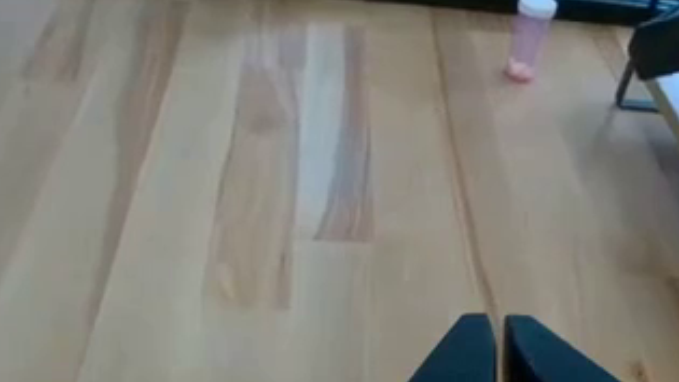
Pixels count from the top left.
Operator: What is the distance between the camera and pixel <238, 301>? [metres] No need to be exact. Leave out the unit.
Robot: 0.35
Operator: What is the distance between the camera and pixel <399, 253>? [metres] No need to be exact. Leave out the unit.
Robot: 0.38
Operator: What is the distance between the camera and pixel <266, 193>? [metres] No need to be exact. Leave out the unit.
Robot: 0.41
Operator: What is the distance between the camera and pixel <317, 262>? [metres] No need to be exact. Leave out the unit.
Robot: 0.37
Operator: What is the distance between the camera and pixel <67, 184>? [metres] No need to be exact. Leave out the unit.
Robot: 0.40
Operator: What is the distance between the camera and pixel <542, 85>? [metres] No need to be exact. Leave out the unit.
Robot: 0.52
